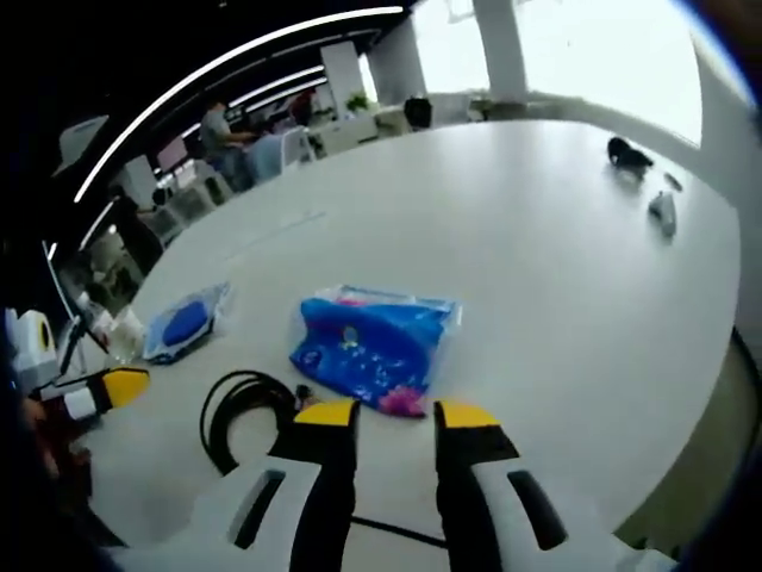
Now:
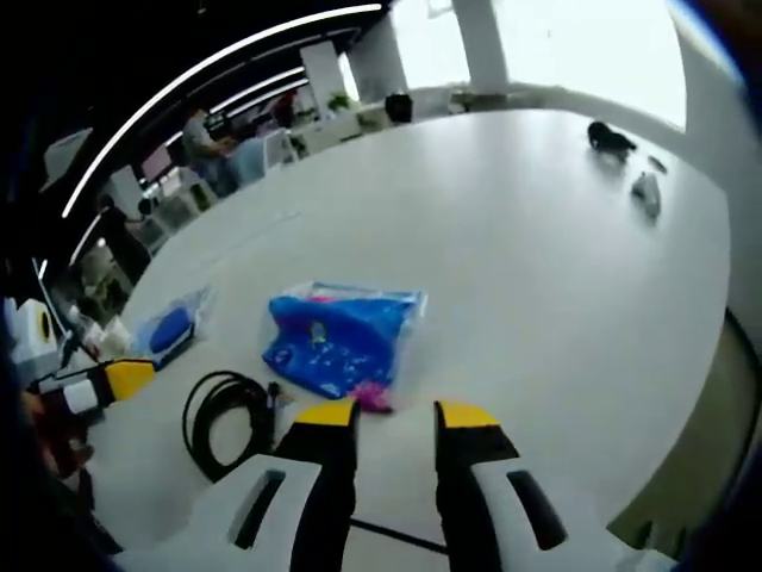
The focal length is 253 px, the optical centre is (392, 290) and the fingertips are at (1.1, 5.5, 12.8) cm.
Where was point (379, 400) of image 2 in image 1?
[413, 406]
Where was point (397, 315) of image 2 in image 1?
[433, 323]
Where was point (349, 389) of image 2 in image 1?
[382, 393]
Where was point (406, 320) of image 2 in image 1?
[445, 329]
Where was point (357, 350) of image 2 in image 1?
[391, 356]
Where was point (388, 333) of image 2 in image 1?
[426, 340]
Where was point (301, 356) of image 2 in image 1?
[332, 359]
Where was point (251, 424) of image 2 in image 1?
[277, 426]
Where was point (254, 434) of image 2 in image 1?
[280, 436]
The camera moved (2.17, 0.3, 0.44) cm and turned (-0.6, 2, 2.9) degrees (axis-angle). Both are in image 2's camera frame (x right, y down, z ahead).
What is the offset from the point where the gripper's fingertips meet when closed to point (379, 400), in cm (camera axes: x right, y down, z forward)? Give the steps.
Match in image 1: (413, 406)
Lens distortion: too large to triangulate
Estimated depth: about 15.6 cm
Right of the camera: about -0.9 cm
Down from the camera: about 7.3 cm
Offset = (right, down, depth) - fingertips = (-0.9, 7.3, 15.6) - (1.1, 5.5, 12.8) = (-2.0, 1.8, 2.8) cm
Between the fingers? no
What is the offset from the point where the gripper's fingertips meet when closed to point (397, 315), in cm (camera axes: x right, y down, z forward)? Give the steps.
Match in image 1: (433, 323)
Lens distortion: small
With the camera's turn undone = (433, 323) rotated by (0.6, -2, -2.9) degrees = (425, 318)
Shift in x = 425 - 397 = 28 px
Pixels from centre = 425 - 392 = 33 px
Depth = (focal length * move right - pixels from centre * move ahead) / shift = (253 * 2.17 - 33 * 0.44) / 28 = (549.01 - 14.52) / 28 = 534.49 / 28 = 19.1 cm
Right of the camera = (x - centre x) * depth / focal length = (397 - 392) * 19.1 / 253 = 0.4 cm
Down from the camera = (y - centre y) * depth / focal length = (315 - 290) * 19.1 / 253 = 1.9 cm
Offset = (right, down, depth) - fingertips = (0.4, 1.9, 19.1) - (1.1, 5.5, 12.8) = (-0.7, -3.6, 6.3) cm
Between the fingers? no
